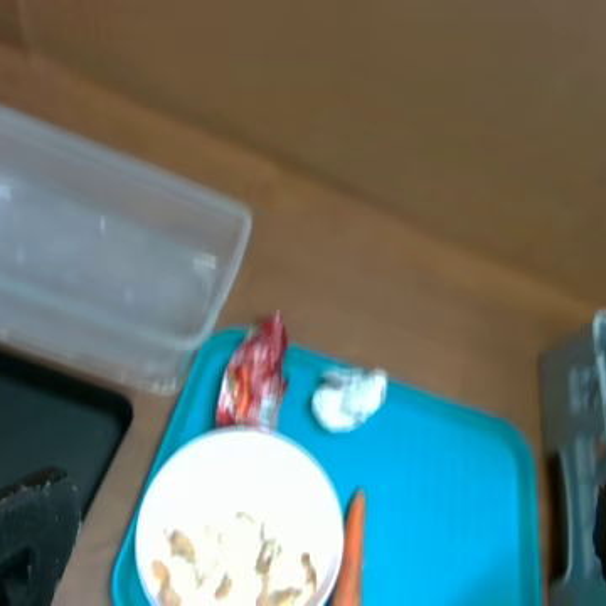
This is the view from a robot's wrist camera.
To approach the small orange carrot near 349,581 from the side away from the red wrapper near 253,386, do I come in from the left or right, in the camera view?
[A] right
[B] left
[A]
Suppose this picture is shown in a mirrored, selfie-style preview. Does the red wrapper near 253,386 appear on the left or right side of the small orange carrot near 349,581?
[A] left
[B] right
[B]
